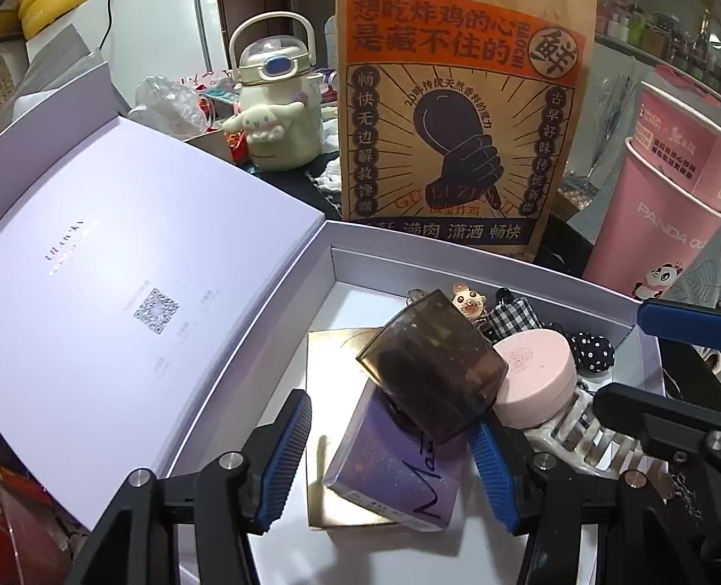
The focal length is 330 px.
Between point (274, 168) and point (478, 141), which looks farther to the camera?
point (274, 168)

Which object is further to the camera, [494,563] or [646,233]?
[646,233]

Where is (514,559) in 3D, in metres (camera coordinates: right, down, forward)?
(0.077, 0.137, 0.113)

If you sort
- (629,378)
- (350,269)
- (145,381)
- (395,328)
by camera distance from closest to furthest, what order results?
1. (395,328)
2. (145,381)
3. (629,378)
4. (350,269)

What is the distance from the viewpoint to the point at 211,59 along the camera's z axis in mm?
609

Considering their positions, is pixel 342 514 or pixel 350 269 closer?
pixel 342 514

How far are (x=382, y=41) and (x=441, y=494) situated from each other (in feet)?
0.68

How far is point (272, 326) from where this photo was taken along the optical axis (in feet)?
0.57

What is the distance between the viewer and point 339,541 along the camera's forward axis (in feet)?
0.43

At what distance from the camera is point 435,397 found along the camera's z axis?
0.10 metres

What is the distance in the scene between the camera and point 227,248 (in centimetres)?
17.0

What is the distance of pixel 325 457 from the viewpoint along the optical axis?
0.416 ft

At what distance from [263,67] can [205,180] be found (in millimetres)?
176

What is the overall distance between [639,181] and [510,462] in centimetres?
17.2

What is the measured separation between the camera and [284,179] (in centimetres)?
35.7

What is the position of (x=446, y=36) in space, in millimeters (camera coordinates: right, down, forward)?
(41, -134, 127)

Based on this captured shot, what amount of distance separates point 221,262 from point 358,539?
16.1 centimetres

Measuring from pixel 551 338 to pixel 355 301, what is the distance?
13.8cm

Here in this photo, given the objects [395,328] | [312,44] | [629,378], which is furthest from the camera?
[312,44]

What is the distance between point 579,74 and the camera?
130mm

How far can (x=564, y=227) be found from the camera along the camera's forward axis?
284 millimetres

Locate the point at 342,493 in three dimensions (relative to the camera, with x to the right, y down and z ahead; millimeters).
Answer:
(-7, 69, 97)

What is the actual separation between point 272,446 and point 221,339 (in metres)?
0.08
